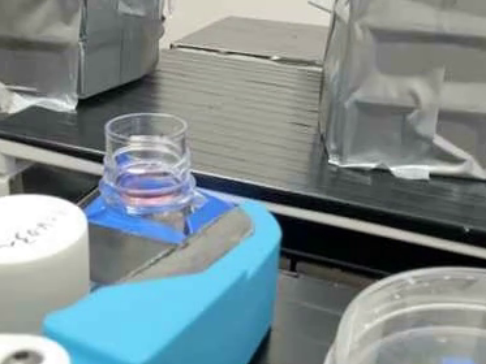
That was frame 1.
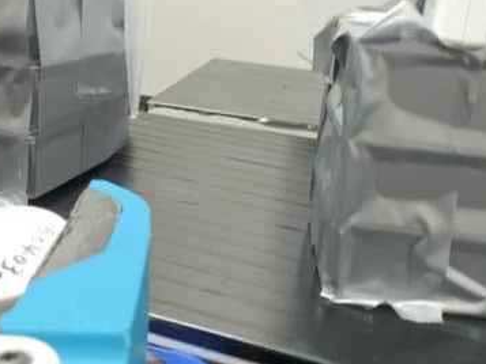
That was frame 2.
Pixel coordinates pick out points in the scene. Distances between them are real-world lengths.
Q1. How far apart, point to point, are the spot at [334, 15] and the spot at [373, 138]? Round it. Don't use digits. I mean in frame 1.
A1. Eight centimetres

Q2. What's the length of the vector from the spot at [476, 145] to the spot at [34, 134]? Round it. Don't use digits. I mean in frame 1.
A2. Twenty-three centimetres

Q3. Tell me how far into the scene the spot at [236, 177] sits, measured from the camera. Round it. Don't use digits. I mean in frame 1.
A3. Twenty-seven centimetres

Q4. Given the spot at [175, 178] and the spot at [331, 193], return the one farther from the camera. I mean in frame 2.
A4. The spot at [175, 178]

